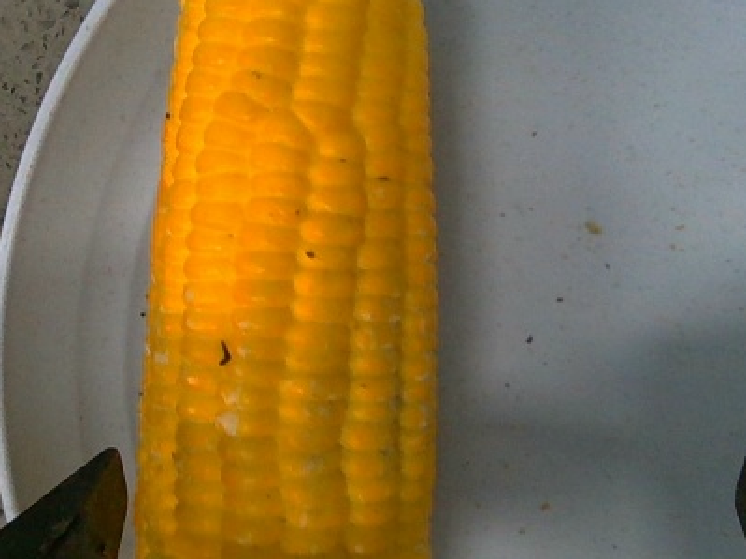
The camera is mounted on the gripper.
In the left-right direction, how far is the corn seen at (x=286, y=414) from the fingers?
left by 17mm
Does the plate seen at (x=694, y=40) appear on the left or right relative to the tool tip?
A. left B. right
B.
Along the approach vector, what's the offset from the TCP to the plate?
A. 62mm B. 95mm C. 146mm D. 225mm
A.
